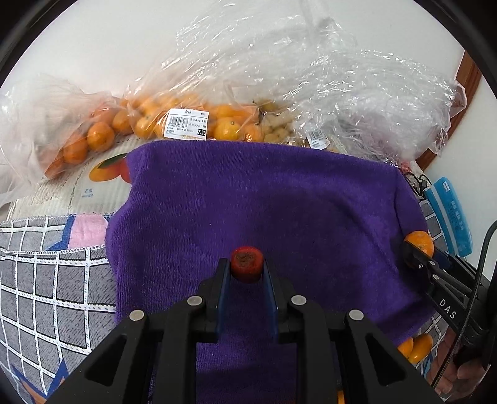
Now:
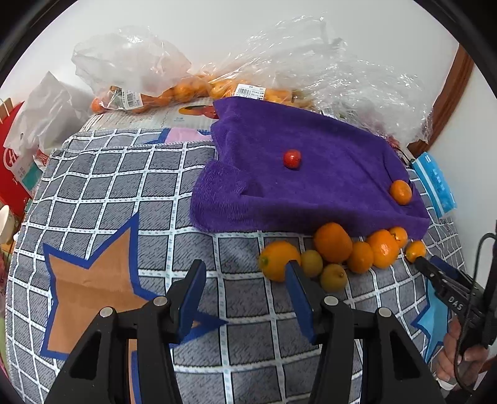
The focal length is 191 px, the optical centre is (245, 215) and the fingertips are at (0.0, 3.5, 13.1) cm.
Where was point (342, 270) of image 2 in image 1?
out of view
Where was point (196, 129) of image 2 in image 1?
[103, 214]
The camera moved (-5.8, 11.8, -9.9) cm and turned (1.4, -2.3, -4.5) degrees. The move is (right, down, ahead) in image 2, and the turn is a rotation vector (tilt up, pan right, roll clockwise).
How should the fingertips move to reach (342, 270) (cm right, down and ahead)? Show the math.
Match in image 1: out of view, so can't triangulate
Depth ≈ 15.1 cm
Right of the camera ≈ 8.8 cm
Down from the camera ≈ 4.9 cm
Offset = (right, down, depth) − fingertips = (8.8, 4.9, 15.1) − (0.0, 3.5, 13.1) = (8.8, 1.4, 2.0) cm
Is that point where the fingertips would close? no
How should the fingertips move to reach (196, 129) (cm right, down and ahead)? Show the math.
Match in image 1: (103, 214)
Lens distortion: too large to triangulate
Depth ≈ 25.2 cm
Right of the camera ≈ -7.1 cm
Down from the camera ≈ -12.6 cm
Offset = (right, down, depth) − fingertips = (-7.1, -12.6, 25.2) − (0.0, 3.5, 13.1) = (-7.1, -16.1, 12.1) cm
Is that point where the fingertips would close? no
